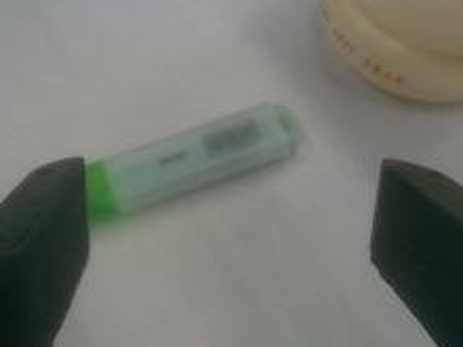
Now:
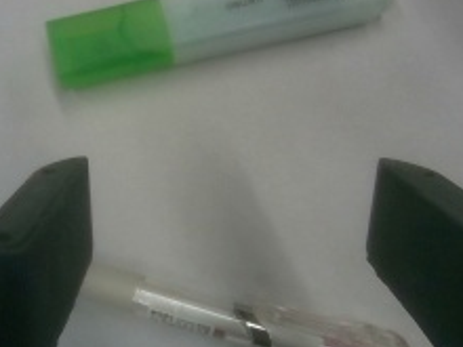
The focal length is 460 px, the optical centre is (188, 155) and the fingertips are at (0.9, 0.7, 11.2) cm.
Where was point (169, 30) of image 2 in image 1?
[112, 188]
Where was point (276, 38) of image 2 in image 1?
[206, 182]
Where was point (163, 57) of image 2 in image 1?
[111, 211]
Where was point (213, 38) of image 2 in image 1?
[150, 191]
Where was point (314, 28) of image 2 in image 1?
[237, 170]
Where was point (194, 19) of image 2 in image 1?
[132, 177]
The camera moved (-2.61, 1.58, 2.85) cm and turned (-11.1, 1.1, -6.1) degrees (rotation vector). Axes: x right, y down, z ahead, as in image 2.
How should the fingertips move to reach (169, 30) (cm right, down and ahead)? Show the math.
Match in image 1: (112, 188)
Lens distortion: small
Corrected for the turn = (112, 188) rotated by (11.1, -1.1, 6.1) degrees = (104, 90)
Disparity in x = 104 - 169 = -65 px
Pixels from centre = 104 - 188 = -84 px
Depth = (focal length × move right - pixels from centre × move ahead) / disparity = (460 × (-2.61) - (-84) × 2.85) / (-65) = (-1200.6 - (-239.4)) / (-65) = -961.2 / (-65) = 14.8 cm
Right of the camera = (x - centre x) × depth / focal length = (169 - 188) × 14.8 / 460 = -0.6 cm
Down from the camera = (y - centre y) × depth / focal length = (30 - 155) × 14.8 / 460 = -4.0 cm
Offset = (right, down, depth) - fingertips = (-0.6, -4.0, 14.8) - (0.9, 0.7, 11.2) = (-1.5, -4.7, 3.6) cm
Between the fingers? no
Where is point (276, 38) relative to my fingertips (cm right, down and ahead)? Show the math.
Match in image 1: (206, 182)
Lens distortion: small
Corrected for the turn = (206, 182) rotated by (11.1, -1.1, 6.1) degrees = (199, 94)
Disparity in x = 199 - 276 = -77 px
Pixels from centre = 199 - 188 = 11 px
Depth = (focal length × move right - pixels from centre × move ahead) / disparity = (460 × (-2.61) - 11 × 2.85) / (-77) = (-1200.6 - 31.35) / (-77) = -1231.95 / (-77) = 16.0 cm
Right of the camera = (x - centre x) × depth / focal length = (276 - 188) × 16.0 / 460 = 3.1 cm
Down from the camera = (y - centre y) × depth / focal length = (38 - 155) × 16.0 / 460 = -4.1 cm
Offset = (right, down, depth) - fingertips = (3.1, -4.1, 16.0) - (0.9, 0.7, 11.2) = (2.2, -4.8, 4.8) cm
Between the fingers? no
